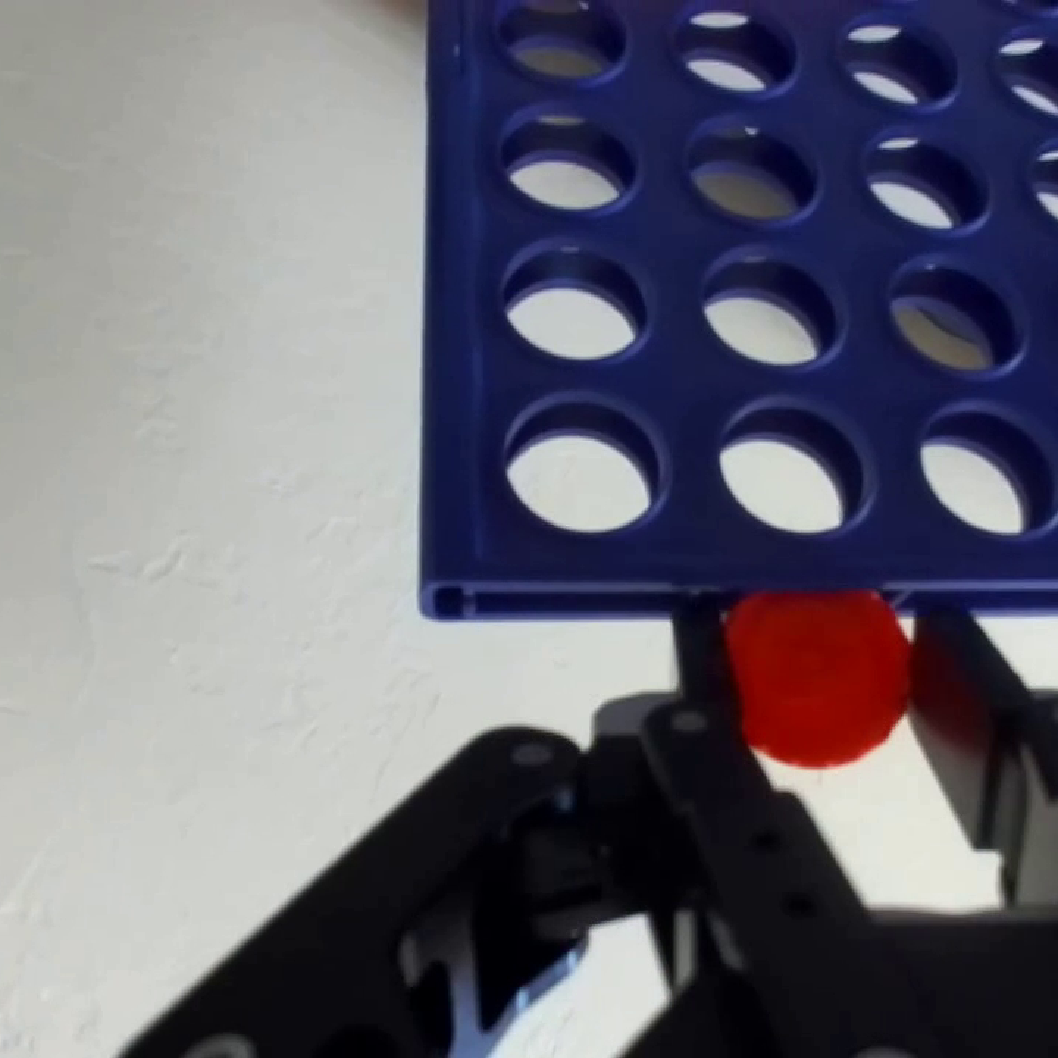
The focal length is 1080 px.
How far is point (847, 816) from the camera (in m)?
0.408
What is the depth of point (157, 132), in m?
0.281
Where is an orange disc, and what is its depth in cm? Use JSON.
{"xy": [817, 644], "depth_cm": 16.3}
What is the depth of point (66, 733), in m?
0.219
